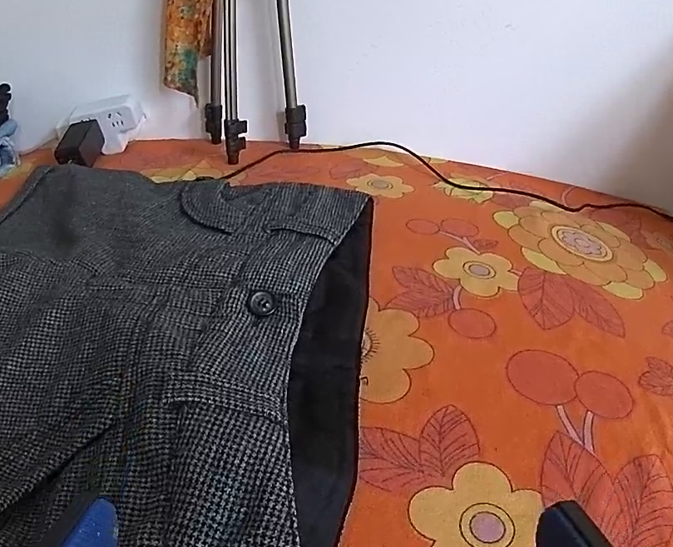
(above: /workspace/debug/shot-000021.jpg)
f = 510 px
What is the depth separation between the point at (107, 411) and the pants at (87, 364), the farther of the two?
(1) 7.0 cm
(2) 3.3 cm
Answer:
(2) 3.3 cm
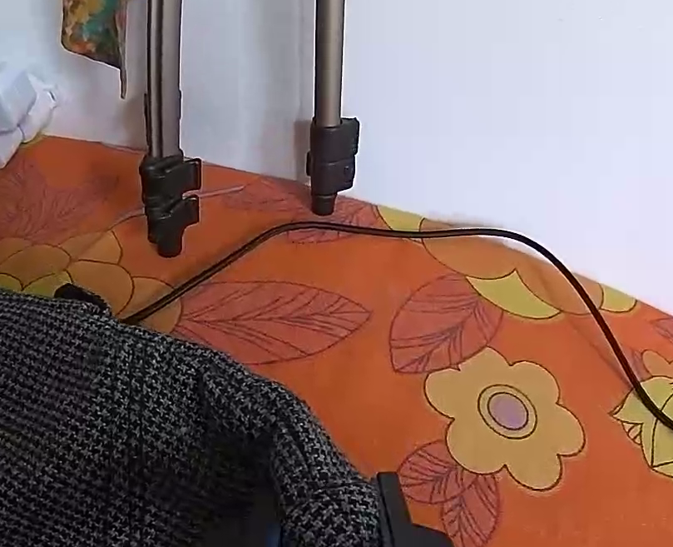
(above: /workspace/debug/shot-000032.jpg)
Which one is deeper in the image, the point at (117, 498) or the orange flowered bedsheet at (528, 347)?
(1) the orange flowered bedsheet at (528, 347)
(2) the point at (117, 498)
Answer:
(1) the orange flowered bedsheet at (528, 347)
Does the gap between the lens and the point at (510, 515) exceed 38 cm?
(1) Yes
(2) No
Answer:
(2) No
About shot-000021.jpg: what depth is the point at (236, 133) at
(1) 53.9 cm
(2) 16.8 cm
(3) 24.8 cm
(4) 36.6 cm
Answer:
(1) 53.9 cm
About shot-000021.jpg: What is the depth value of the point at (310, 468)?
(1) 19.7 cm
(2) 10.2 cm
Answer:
(1) 19.7 cm
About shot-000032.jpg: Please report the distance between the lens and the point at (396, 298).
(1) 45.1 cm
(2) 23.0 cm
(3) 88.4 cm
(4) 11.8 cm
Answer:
(2) 23.0 cm
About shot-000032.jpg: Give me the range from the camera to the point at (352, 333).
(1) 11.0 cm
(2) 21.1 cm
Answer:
(2) 21.1 cm
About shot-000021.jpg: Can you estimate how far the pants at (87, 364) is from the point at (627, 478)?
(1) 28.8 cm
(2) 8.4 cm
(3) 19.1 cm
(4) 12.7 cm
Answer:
(1) 28.8 cm
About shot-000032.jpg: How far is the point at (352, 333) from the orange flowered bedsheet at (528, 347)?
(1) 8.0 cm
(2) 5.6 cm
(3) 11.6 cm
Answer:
(1) 8.0 cm
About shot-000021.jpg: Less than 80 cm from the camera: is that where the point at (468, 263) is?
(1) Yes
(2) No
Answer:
(1) Yes
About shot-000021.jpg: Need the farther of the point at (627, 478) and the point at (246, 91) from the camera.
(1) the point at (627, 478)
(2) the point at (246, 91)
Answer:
(2) the point at (246, 91)
